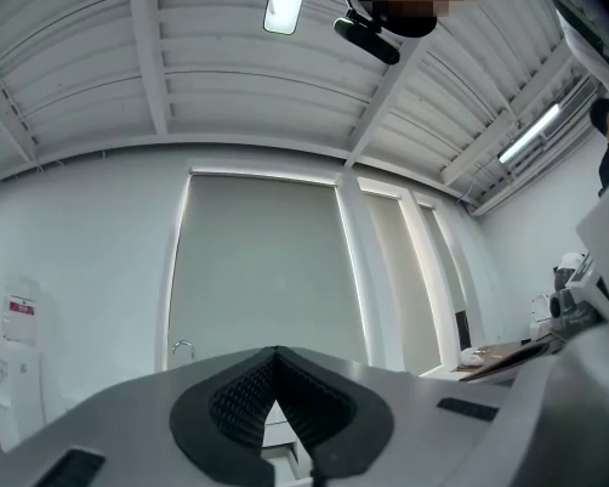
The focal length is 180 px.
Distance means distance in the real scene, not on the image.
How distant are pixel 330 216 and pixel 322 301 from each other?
0.868 m

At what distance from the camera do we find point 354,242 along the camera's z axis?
1.730 metres

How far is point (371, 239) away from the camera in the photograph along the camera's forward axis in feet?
5.580

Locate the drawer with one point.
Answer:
[283,436]

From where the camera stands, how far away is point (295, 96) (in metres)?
1.433

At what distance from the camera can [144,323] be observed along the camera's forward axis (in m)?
0.784

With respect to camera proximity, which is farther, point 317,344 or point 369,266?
point 369,266

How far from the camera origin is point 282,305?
131.0 cm

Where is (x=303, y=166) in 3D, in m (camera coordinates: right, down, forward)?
(0.006, -0.787, 1.844)

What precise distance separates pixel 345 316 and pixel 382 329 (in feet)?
1.032

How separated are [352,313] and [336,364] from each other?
1537 mm

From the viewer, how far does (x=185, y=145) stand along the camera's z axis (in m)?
1.522

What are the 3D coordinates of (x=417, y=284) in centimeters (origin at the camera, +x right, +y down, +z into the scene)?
(126.7, 43.1, 189.1)

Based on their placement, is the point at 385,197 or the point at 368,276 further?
the point at 385,197

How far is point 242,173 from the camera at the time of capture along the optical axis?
1.719 m

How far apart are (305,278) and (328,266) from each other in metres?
0.250

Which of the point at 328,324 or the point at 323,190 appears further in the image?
the point at 323,190

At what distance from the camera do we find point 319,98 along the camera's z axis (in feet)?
4.888
